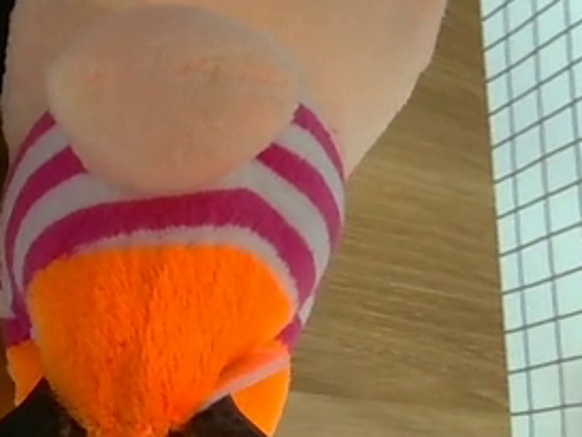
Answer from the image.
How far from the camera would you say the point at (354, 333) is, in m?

0.244 meters

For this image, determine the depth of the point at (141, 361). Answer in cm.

10.5 centimeters

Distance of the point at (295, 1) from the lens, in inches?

5.3 inches

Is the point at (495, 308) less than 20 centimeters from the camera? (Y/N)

N

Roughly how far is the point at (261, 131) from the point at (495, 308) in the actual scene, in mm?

177 millimeters

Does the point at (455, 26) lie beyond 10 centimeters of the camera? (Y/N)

Y

